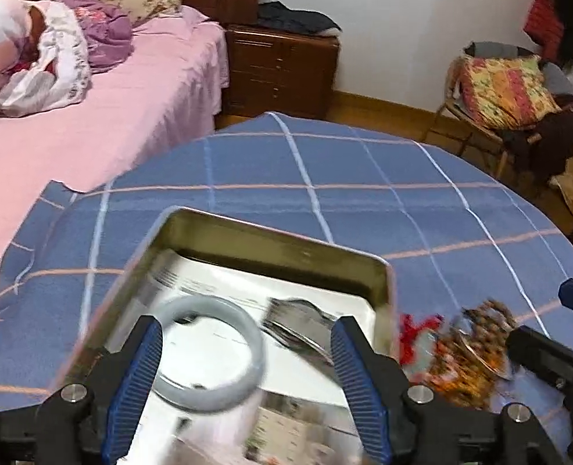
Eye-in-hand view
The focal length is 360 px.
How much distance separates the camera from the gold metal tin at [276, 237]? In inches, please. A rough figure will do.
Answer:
From the lens, the gold metal tin at [276, 237] is about 9 in away.
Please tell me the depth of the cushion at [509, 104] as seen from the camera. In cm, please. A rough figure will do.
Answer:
The distance from the camera to the cushion at [509, 104] is 118 cm.
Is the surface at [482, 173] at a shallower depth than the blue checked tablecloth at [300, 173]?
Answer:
No
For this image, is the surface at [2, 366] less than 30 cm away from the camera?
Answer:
Yes
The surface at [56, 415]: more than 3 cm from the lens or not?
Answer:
Yes
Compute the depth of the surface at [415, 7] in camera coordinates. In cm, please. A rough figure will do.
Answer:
The surface at [415, 7] appears at a camera distance of 165 cm.
